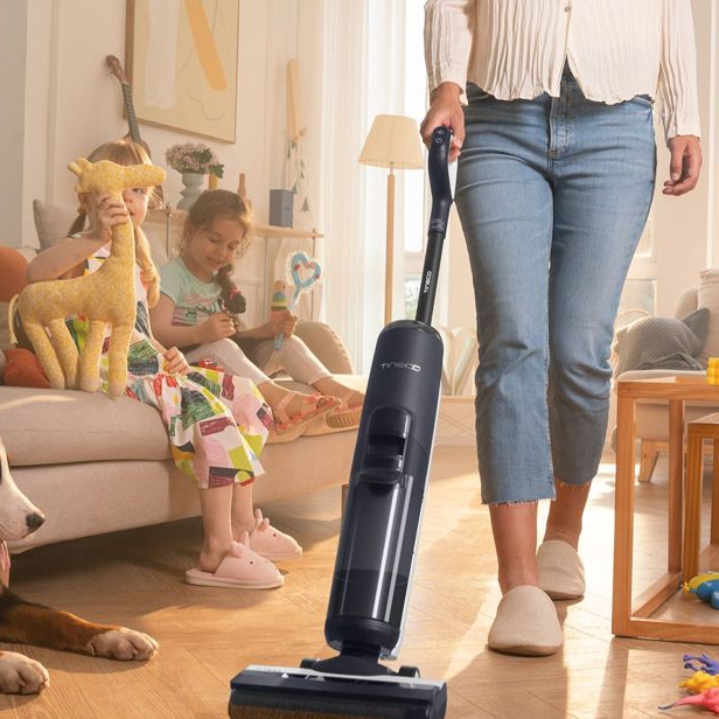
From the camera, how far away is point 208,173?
4.91 metres

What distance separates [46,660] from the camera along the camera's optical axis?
5.77 ft

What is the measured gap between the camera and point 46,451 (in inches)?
86.1

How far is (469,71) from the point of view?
6.62 ft

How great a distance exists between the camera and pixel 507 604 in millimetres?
1879

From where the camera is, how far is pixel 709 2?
598 cm

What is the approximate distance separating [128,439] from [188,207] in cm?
264

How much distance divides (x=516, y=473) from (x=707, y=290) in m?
3.38

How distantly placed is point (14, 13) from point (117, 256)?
6.93 feet

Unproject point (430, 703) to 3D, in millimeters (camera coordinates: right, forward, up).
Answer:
(77, 1362, -375)

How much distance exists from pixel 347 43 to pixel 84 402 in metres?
3.82

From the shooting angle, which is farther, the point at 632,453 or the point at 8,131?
the point at 8,131

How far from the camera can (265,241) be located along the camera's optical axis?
5627 mm

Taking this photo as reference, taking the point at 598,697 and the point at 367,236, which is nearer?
the point at 598,697

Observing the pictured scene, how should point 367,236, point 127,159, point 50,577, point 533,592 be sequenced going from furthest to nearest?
1. point 367,236
2. point 127,159
3. point 50,577
4. point 533,592

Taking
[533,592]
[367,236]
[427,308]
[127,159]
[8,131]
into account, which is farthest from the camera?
[367,236]

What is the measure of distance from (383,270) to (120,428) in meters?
3.62

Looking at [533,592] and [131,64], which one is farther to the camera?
[131,64]

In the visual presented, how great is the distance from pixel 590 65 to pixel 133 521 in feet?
3.92

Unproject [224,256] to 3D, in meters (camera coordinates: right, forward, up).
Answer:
(-0.32, 3.03, 0.25)

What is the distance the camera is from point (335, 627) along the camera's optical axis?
4.61 feet

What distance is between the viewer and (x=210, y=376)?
2.56 m

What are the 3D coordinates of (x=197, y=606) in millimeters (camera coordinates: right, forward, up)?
(-285, 2199, -435)
